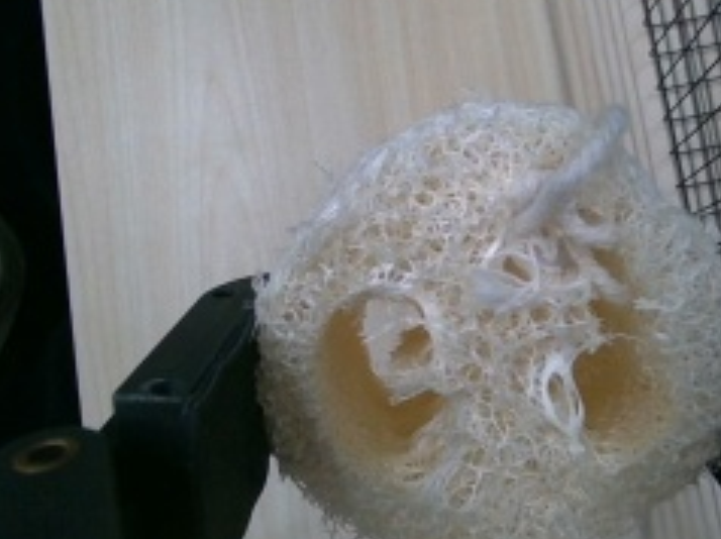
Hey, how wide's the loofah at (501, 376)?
Probably around 5.4 centimeters.
